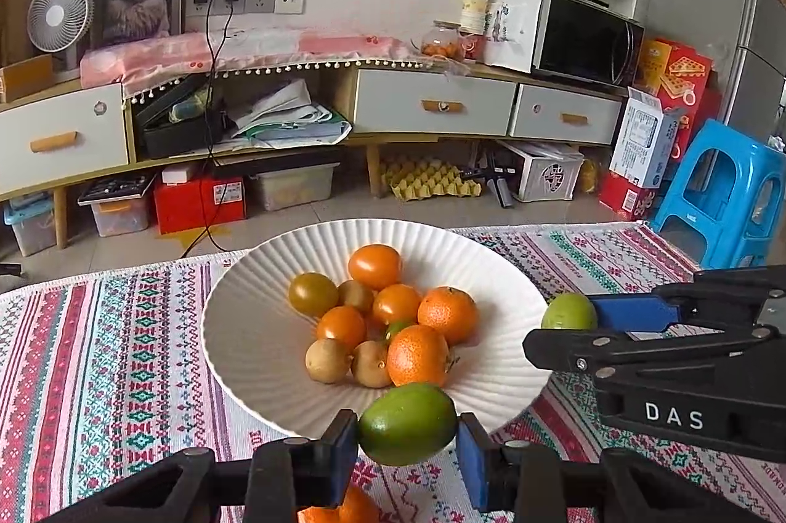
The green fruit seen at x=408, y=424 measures 33 mm across.
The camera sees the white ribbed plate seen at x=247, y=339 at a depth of 254 mm.
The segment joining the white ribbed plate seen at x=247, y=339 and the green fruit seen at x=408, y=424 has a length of 147 mm.
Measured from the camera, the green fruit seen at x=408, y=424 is 142 mm away.
